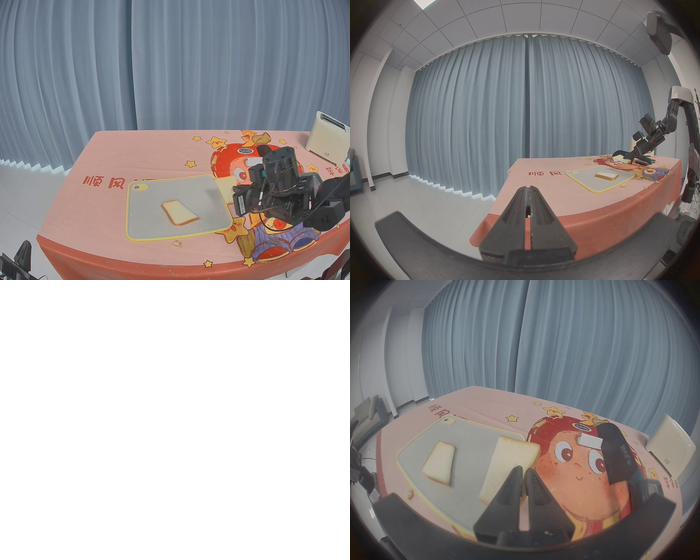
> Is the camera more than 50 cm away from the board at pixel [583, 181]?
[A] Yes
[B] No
B
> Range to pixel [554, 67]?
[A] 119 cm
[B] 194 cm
A
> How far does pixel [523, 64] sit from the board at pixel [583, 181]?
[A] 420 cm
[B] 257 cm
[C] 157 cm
C
